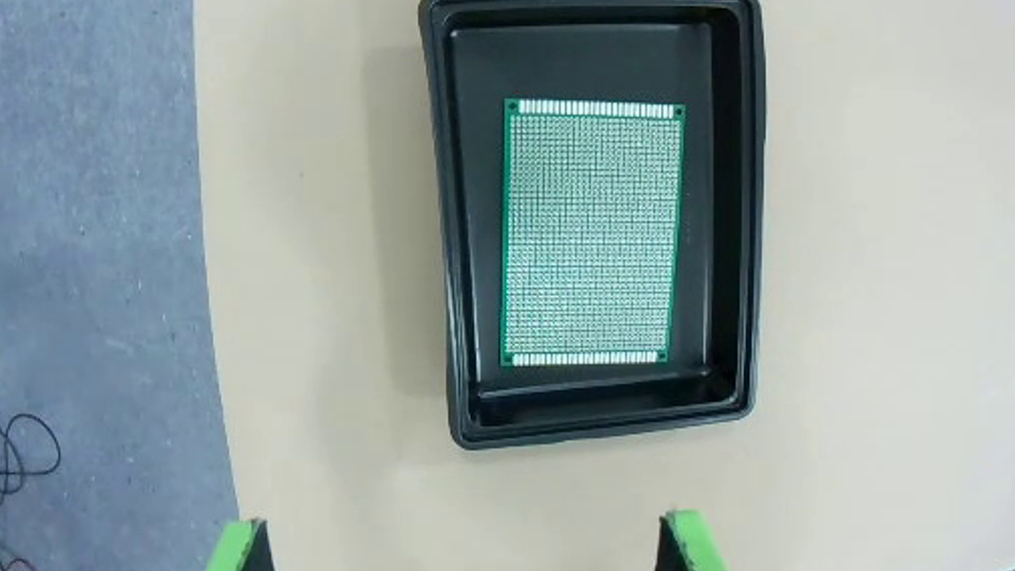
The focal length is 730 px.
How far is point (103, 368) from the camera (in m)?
1.227
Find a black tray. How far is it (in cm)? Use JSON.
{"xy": [614, 43], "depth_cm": 29.0}
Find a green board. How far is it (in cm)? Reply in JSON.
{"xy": [591, 167], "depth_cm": 30.6}
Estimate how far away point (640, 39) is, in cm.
29.0
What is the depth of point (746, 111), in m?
0.277
